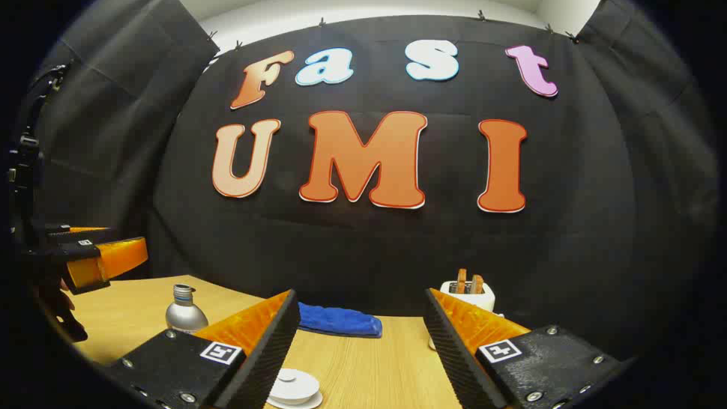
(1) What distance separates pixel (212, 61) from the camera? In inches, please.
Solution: 37.9 inches
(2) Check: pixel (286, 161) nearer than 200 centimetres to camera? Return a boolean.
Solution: true
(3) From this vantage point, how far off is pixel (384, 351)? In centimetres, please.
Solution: 43.1 centimetres
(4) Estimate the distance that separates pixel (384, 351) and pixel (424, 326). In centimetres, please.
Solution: 17.8 centimetres
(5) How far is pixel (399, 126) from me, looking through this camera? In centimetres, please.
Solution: 64.0 centimetres
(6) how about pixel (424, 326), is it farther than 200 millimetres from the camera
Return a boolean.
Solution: true
